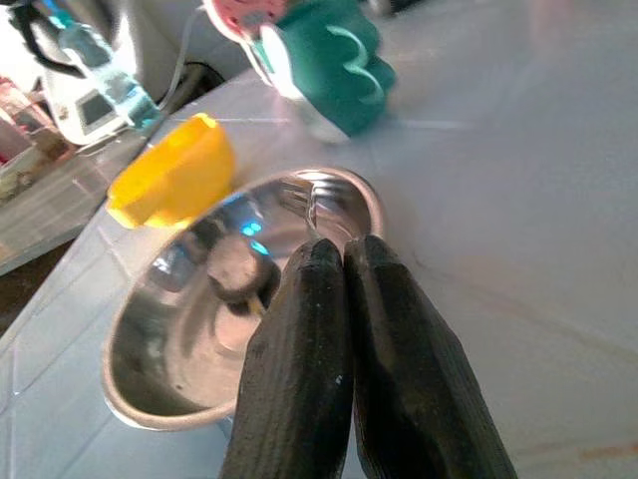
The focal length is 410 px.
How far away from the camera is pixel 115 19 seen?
2.593ft

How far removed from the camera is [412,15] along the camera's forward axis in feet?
1.55

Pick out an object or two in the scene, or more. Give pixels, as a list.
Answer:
- fork (308,195)

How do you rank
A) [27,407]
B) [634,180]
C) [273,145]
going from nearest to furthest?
[634,180] < [27,407] < [273,145]

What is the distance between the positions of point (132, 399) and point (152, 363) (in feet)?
0.10

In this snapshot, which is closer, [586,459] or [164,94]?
[586,459]

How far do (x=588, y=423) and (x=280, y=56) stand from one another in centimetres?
24.9

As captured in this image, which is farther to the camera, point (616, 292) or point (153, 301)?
point (153, 301)

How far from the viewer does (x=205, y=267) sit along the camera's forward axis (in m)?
0.25

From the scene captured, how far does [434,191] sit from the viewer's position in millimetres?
218

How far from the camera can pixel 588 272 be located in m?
0.14

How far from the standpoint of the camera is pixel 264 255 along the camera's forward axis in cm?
23.3

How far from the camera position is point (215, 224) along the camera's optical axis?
0.26 metres

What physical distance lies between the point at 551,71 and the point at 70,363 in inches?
15.15

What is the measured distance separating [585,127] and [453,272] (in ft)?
0.34

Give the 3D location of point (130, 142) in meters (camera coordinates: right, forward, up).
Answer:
(-0.414, 0.875, 0.198)

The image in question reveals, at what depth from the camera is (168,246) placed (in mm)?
252

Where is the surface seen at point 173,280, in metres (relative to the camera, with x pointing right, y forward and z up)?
(-0.089, 0.245, -0.029)
